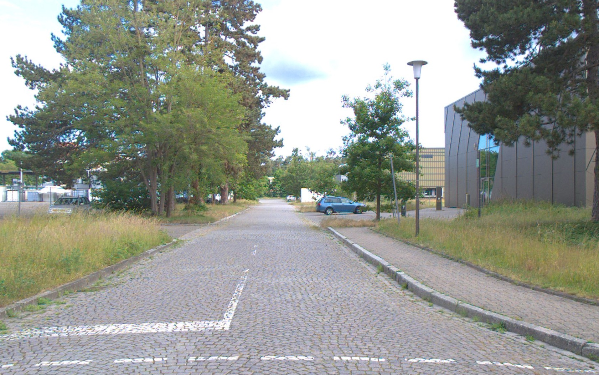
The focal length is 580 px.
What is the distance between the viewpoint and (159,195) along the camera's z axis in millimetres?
36212

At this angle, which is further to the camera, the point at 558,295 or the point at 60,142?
the point at 60,142

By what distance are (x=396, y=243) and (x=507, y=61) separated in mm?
9669

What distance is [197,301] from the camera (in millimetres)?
8476

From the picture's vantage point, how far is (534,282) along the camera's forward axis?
9.52 m

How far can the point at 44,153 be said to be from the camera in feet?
133

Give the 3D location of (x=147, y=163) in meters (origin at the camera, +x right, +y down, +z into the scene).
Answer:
(-9.80, -1.45, 37.09)

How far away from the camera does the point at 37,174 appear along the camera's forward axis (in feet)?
122

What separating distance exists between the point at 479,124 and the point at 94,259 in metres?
14.8

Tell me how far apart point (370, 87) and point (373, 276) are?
20.3 meters

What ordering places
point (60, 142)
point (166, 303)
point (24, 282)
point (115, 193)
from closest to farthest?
point (166, 303), point (24, 282), point (115, 193), point (60, 142)

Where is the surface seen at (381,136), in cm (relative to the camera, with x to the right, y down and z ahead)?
(420, -247, 2954)

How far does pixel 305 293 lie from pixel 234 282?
5.44 ft

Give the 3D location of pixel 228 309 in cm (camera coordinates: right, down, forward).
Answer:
(-96, 159, 785)

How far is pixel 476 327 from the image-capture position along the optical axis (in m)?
7.27

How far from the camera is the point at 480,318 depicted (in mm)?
7757

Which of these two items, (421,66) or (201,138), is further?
(201,138)

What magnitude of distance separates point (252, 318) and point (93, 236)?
25.7 feet

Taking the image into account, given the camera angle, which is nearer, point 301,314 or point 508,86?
point 301,314

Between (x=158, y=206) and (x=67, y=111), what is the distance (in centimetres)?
783

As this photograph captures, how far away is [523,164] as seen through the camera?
4074 centimetres

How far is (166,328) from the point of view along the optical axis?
6.85 m

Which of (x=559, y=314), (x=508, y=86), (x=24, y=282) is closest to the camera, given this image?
(x=559, y=314)
